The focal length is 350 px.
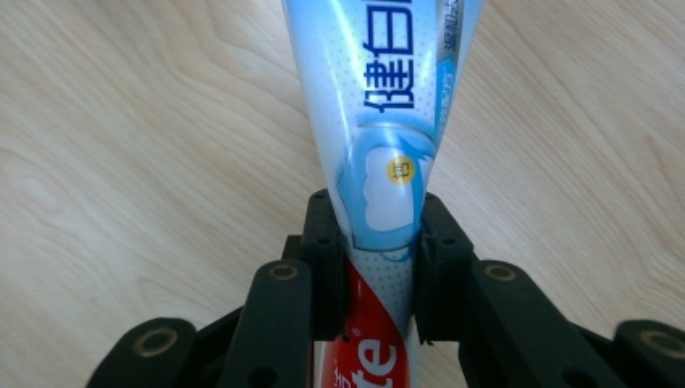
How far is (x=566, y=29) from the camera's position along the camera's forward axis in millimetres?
171

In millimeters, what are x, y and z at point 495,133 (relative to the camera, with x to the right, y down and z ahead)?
(76, -30, 173)

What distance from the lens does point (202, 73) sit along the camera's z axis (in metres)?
0.174

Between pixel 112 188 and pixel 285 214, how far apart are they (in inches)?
3.50

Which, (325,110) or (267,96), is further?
(267,96)

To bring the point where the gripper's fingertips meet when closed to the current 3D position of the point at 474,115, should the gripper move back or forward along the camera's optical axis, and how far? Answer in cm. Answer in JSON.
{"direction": "forward", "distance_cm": 6.1}

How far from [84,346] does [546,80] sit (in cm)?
27.0

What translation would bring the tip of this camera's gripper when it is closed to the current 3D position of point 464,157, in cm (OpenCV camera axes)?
(5.2, -2.4, 6.1)

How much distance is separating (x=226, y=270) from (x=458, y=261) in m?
0.134

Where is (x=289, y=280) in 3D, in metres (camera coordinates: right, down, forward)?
(-0.010, 0.017, 0.068)

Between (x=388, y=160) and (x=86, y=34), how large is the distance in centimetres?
18.5

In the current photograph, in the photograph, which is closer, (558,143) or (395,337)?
(395,337)

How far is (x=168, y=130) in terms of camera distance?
0.575 feet

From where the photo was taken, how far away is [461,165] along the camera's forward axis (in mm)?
174

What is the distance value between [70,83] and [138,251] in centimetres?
9.1

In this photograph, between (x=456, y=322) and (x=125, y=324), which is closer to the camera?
(x=456, y=322)

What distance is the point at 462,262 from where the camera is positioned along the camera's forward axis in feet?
0.243

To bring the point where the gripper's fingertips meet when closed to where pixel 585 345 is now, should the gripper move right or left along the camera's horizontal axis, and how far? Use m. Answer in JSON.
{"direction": "right", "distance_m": 0.027}

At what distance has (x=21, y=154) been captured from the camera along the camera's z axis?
0.176 m

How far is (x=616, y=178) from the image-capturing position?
0.570 ft

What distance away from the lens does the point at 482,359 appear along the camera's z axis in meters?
0.066

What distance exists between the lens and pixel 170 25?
0.173 m

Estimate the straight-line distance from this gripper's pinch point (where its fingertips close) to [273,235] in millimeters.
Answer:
78

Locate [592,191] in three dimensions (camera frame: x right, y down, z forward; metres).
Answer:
(0.125, -0.001, 0.174)

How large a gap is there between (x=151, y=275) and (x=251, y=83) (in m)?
0.110
